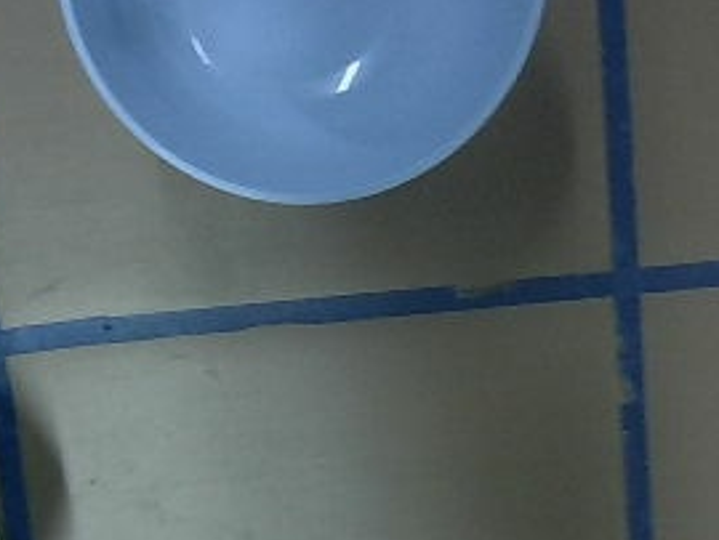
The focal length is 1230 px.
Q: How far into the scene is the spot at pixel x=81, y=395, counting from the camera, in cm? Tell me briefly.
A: The distance from the camera to the spot at pixel x=81, y=395 is 46.3cm.
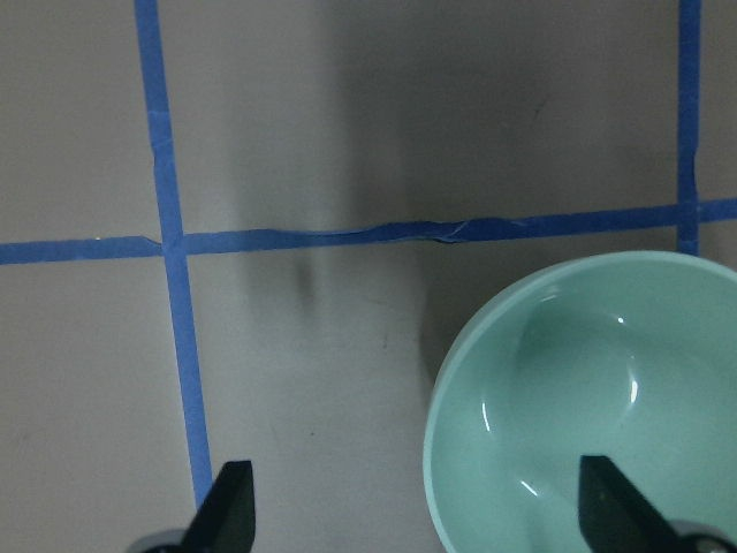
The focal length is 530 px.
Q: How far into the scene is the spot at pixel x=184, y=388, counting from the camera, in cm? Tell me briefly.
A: The distance from the camera to the spot at pixel x=184, y=388 is 25.9cm.
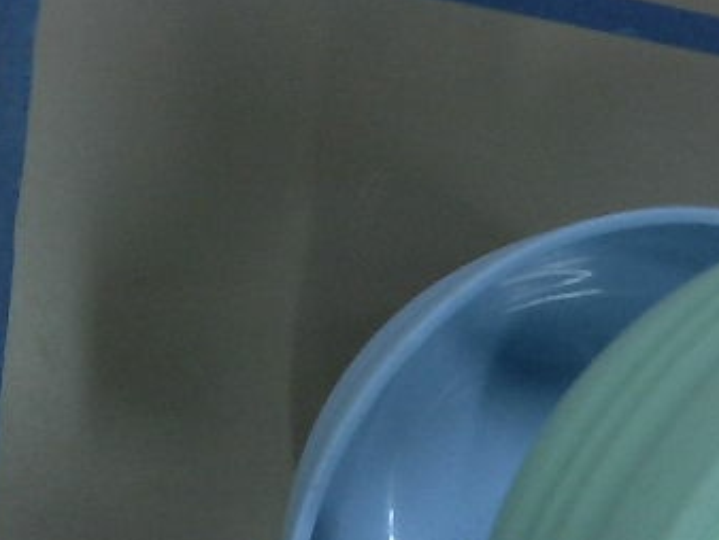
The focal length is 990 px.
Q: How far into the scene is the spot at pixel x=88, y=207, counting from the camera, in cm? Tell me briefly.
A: The distance from the camera to the spot at pixel x=88, y=207 is 22.1cm.
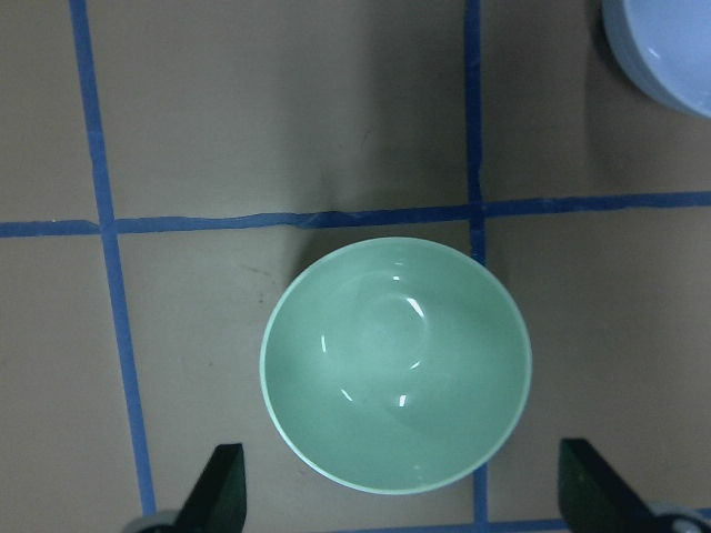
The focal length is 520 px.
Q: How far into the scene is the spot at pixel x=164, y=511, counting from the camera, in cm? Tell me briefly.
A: The distance from the camera to the spot at pixel x=164, y=511 is 37.3cm.
